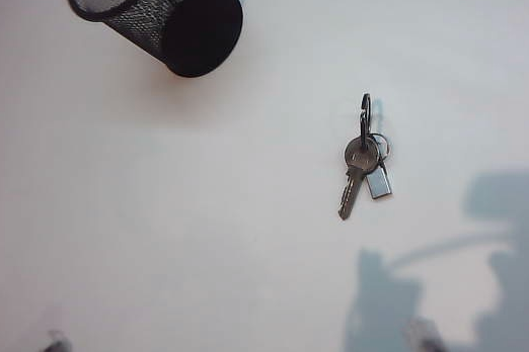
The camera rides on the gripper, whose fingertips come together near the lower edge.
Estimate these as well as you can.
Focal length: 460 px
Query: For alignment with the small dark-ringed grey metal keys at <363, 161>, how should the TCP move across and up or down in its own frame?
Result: The alignment correction needed for the small dark-ringed grey metal keys at <363, 161> in the gripper's frame is 5.3 cm to the right and 6.7 cm down.
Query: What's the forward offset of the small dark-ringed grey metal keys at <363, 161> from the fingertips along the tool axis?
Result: Along the gripper's pointing direction, the small dark-ringed grey metal keys at <363, 161> lies ahead of the fingertips by 18.9 cm.
